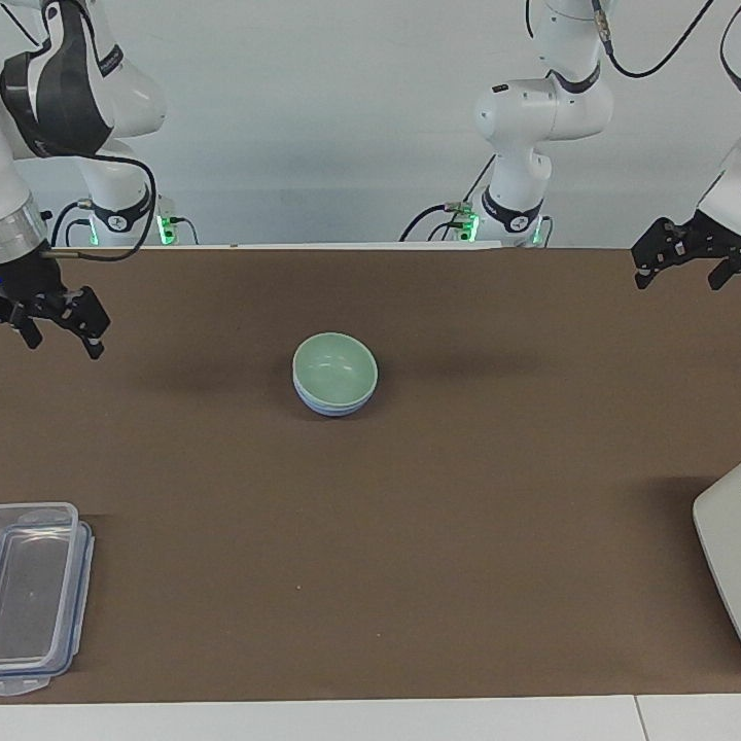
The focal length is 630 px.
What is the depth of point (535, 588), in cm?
87.3
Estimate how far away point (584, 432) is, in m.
1.01
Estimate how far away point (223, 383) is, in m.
1.06
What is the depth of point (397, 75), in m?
1.61
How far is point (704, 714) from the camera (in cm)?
78.5
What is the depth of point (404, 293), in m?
1.19
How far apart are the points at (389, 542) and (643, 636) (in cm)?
35.2
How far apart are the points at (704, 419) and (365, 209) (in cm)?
119.8
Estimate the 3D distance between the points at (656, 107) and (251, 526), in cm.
161.0
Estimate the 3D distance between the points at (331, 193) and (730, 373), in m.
1.20
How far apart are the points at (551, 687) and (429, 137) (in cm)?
143.4
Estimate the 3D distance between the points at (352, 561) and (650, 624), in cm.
40.5
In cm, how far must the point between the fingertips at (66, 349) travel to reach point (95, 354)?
5.0
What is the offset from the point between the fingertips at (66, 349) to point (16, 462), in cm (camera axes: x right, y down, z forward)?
-14.2, 16.8, 16.5
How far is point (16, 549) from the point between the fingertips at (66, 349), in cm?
31.0
